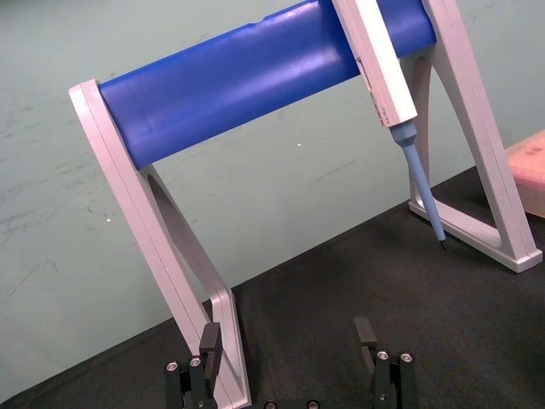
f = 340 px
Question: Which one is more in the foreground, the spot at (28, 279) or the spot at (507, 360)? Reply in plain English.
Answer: That would be the spot at (507, 360).

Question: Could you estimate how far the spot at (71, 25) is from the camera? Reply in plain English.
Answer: That's 0.553 m.

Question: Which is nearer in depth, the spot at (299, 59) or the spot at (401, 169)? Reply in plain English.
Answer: The spot at (299, 59) is nearer the lens.

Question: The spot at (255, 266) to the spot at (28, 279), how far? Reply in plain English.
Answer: Just about 0.445 m.

